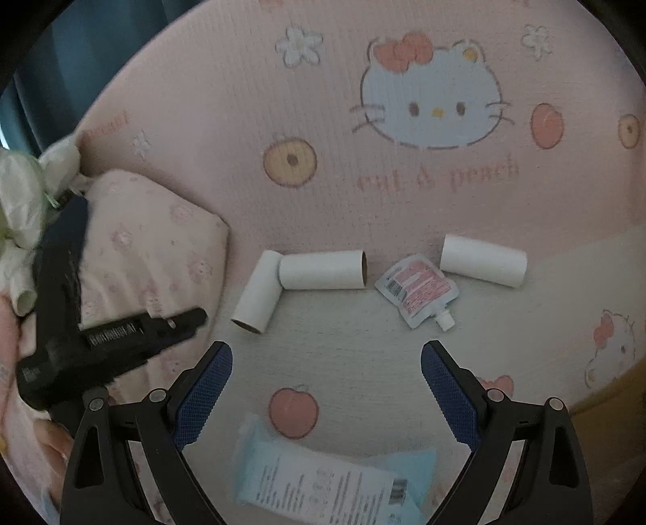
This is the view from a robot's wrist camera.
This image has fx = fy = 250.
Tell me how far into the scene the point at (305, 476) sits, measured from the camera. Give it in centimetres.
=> The image puts the point at (305, 476) at a depth of 15.3 cm.
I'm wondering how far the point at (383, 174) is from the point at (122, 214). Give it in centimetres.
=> The distance of the point at (122, 214) from the point at (383, 174) is about 38.5 cm.
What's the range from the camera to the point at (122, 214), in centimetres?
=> The point at (122, 214) lies at roughly 28.0 cm from the camera.
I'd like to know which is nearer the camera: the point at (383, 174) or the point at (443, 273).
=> The nearer to the camera, of the point at (383, 174) and the point at (443, 273), is the point at (443, 273).
